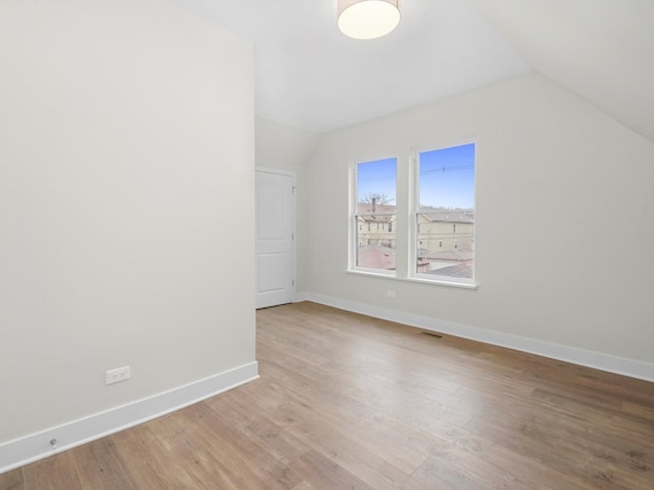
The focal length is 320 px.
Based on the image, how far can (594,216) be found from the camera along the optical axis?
2846 millimetres

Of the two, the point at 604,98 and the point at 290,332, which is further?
the point at 290,332

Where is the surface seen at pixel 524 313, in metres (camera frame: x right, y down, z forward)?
(2.02, 0.70, 3.24)

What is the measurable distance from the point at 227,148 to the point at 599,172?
3.22 m

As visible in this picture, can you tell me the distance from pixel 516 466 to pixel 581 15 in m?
2.20

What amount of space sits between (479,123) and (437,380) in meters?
2.71

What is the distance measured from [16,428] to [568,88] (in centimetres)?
458

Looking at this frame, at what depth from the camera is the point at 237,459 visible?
1754mm

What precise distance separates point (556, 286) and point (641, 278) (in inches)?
23.5

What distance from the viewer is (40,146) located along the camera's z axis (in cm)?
175

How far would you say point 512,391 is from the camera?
245 centimetres

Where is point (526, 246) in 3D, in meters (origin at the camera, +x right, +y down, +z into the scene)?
(2.03, 0.01, 3.22)

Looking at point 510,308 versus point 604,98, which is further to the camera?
point 510,308

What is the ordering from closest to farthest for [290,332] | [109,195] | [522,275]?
[109,195] < [522,275] < [290,332]

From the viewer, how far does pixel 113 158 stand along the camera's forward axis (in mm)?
1987

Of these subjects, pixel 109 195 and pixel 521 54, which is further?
pixel 521 54

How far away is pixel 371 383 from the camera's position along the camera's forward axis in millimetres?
2605

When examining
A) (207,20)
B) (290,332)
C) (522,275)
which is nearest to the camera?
(207,20)

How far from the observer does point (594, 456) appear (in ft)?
5.77

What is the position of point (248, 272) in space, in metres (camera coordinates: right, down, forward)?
(-0.66, 0.23, 2.68)

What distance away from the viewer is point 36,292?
1.75 meters

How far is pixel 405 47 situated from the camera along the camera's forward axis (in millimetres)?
2807

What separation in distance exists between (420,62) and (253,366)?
3179mm
